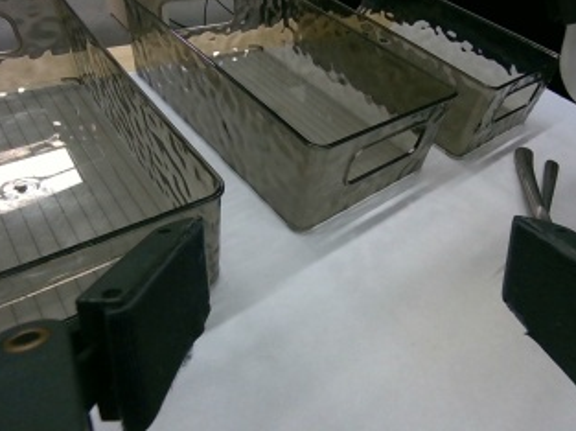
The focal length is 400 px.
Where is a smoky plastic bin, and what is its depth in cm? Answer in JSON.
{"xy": [310, 105], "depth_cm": 39.8}
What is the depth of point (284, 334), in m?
0.23
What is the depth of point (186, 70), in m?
0.31
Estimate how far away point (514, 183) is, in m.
0.37
